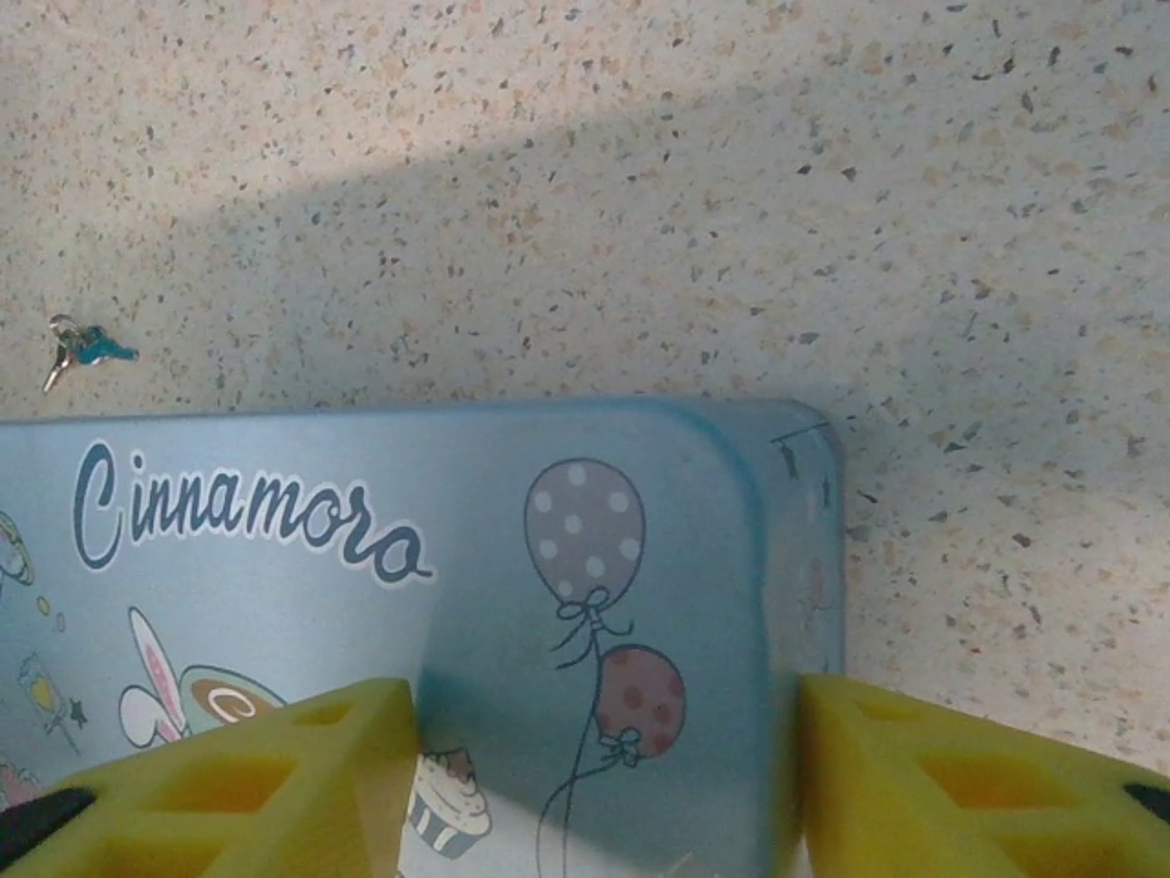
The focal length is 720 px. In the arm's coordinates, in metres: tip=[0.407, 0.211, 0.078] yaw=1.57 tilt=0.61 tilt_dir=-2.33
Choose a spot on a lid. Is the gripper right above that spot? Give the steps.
Lid: pixel (459, 586)
Going straight down, the gripper lands at: (598, 712)
Error right in the image ≈ -0.013 m
Error up in the image ≈ 0.017 m
Image right, in the arm's axes = (cos(yaw), sin(yaw)) = (cos(1.57), sin(1.57)) = (0.001, 1.000)
Image up, in the arm's axes = (-sin(yaw), cos(yaw)) = (-1.000, 0.001)
Move = error right × image right + error up × image up = -0.013 × (0.001, 1.000) + 0.017 × (-1.000, 0.001) = (-0.017, -0.013) m
Target = tip + move = (0.407, 0.211) + (-0.017, -0.013) = (0.390, 0.198) m
Length of the move = √((-0.017)² + (-0.013)²) = 0.021 m
Lined up (within 0.02 m)? 0.021 ≥ 0.02, so no
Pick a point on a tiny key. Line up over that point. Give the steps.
Tiny key: pixel (83, 346)
Going straight down, the gripper lands at: (598, 712)
Error right in the image ≈ -0.233 m
Error up in the image ≈ 0.063 m
Image right, in the arm's axes = (cos(yaw), sin(yaw)) = (cos(1.57), sin(1.57)) = (0.001, 1.000)
Image up, in the arm's axes = (-sin(yaw), cos(yaw)) = (-1.000, 0.001)
Move = error right × image right + error up × image up = -0.233 × (0.001, 1.000) + 0.063 × (-1.000, 0.001) = (-0.063, -0.233) m
Target = tip + move = (0.407, 0.211) + (-0.063, -0.233) = (0.344, -0.022) m
Length of the move = √((-0.063)² + (-0.233)²) = 0.241 m
Lined up before moving (within 0.02 m)? 0.241 ≥ 0.02, so no
